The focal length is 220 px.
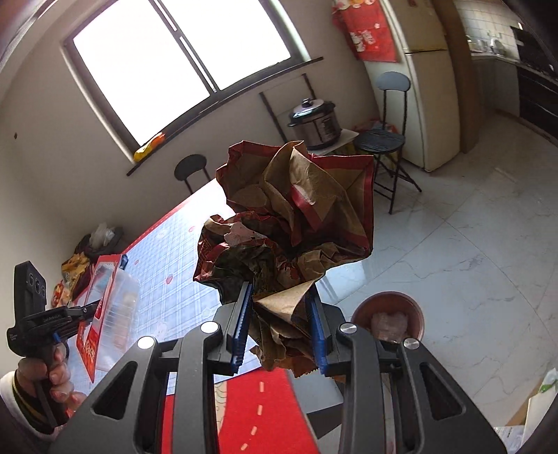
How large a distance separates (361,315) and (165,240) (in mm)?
695

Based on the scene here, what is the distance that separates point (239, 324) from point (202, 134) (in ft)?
4.633

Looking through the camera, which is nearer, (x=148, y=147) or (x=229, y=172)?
(x=229, y=172)

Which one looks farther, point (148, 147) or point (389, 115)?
point (389, 115)

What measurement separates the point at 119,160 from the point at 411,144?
2.029 meters

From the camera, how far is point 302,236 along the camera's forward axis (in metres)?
0.128

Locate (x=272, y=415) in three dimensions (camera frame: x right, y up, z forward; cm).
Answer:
(-0.6, -20.6, 17.6)

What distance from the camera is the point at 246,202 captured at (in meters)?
0.137

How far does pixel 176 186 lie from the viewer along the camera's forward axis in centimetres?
135.2

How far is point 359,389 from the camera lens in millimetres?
45

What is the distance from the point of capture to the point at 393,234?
3.527 ft

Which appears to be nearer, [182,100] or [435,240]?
[435,240]

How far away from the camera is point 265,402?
0.191 meters

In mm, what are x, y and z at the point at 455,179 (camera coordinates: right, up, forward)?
(1226, 363, 1069)

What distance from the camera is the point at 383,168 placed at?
4.508ft

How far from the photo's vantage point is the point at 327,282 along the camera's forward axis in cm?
108.2

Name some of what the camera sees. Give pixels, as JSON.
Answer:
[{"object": "window", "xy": [181, 66]}]

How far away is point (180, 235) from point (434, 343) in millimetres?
1027
